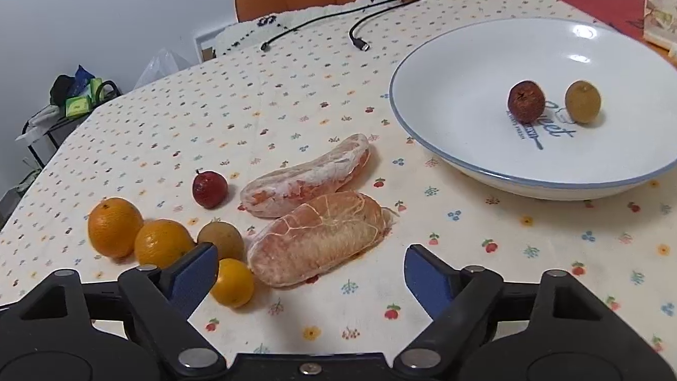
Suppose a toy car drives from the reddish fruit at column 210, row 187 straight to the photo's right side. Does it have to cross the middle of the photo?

yes

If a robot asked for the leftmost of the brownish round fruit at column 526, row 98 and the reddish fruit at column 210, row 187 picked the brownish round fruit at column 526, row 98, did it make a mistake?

yes

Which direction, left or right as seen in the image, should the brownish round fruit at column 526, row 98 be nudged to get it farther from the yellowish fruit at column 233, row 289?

right

